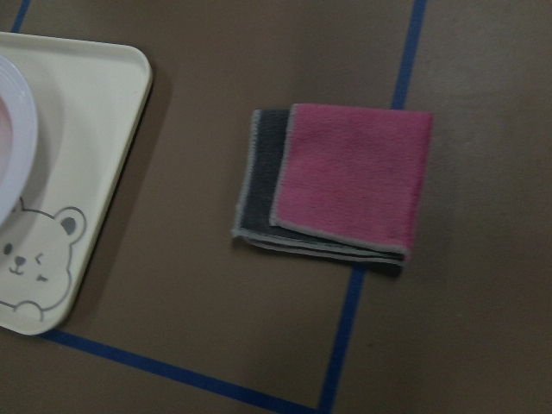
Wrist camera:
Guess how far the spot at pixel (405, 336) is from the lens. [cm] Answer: Somewhere near 28.6 centimetres.
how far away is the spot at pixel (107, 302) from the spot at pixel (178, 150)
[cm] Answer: It's about 14.1 centimetres.
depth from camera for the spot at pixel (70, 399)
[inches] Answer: That's 12.5 inches.
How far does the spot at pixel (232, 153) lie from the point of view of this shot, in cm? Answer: It's 33.8 centimetres away.
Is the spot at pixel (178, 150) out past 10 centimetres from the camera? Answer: Yes
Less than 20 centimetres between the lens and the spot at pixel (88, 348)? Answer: No
